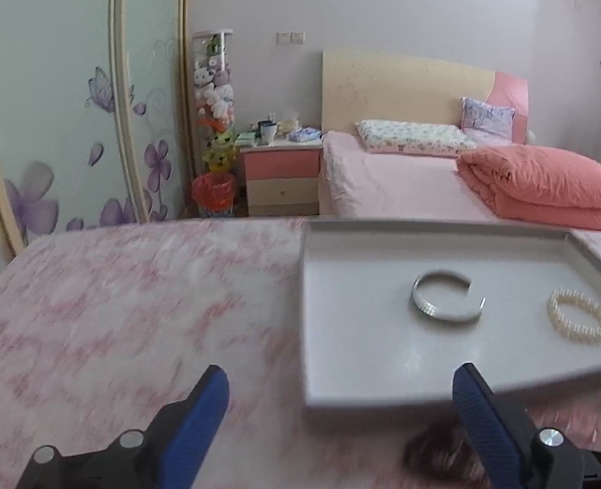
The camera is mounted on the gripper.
### Which of the two, the spot at (379, 211) or the spot at (249, 258), is further from the camera?
The spot at (379, 211).

### Camera-to-spot at (454, 22) range? Round it. Don't use digits.
Sixty-nine inches.

### Of the spot at (589, 409) and the spot at (191, 42), which is a longer way from the camera?
The spot at (191, 42).

### Between the spot at (488, 30) and the spot at (360, 324), which is nearer the lens?
The spot at (360, 324).

### How far apart, point to point, are the spot at (454, 22) and the spot at (589, 409)? Round it. Don't use digits.
Ninety-five inches.

